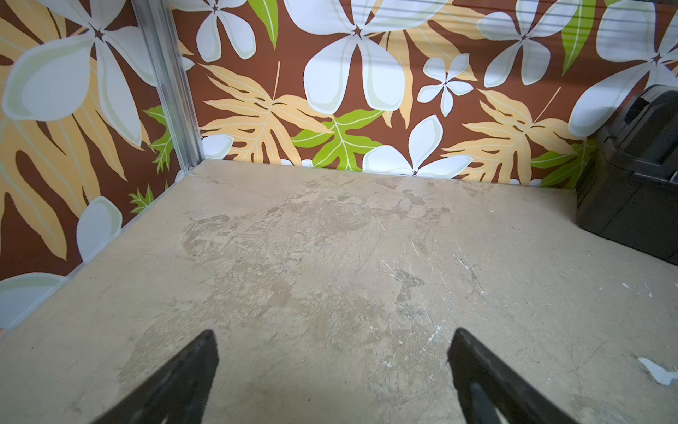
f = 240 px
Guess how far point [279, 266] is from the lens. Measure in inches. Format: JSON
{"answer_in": 10.8}
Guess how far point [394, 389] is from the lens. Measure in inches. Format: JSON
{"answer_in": 7.3}
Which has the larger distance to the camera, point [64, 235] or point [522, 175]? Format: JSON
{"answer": "point [522, 175]"}
